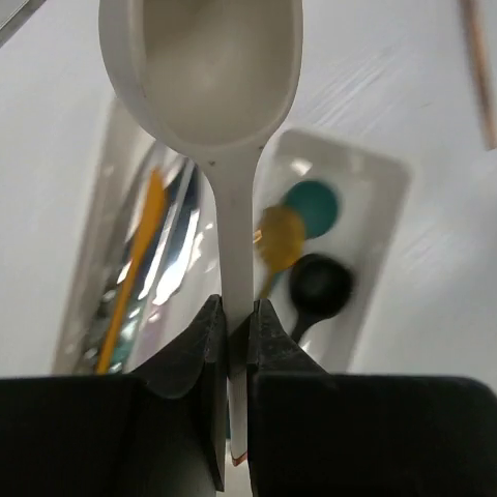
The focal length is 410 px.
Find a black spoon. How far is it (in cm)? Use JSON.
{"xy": [320, 282], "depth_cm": 28.5}
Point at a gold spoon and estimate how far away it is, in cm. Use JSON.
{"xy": [281, 232], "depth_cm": 28.4}
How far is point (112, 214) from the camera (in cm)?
28.4
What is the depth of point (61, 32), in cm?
28.3
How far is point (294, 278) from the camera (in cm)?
28.2
